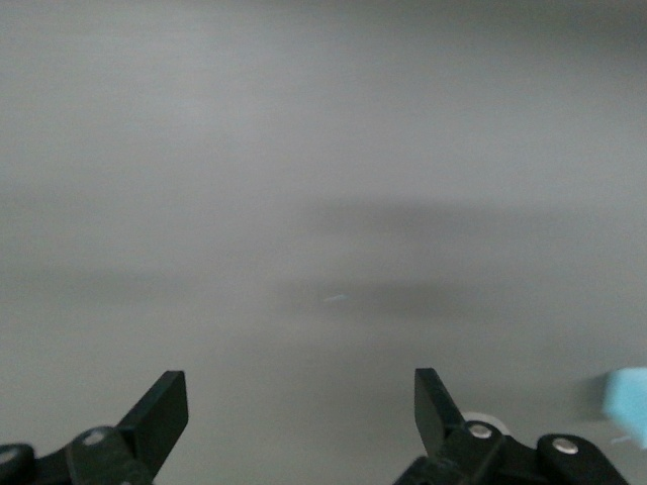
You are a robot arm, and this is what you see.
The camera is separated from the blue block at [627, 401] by 45.2 cm.
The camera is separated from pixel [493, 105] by 36.5 cm.
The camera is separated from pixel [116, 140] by 36.4 cm.
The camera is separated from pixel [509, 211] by 39.4 cm.
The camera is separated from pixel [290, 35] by 34.4 cm.
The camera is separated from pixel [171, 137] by 36.4 cm.
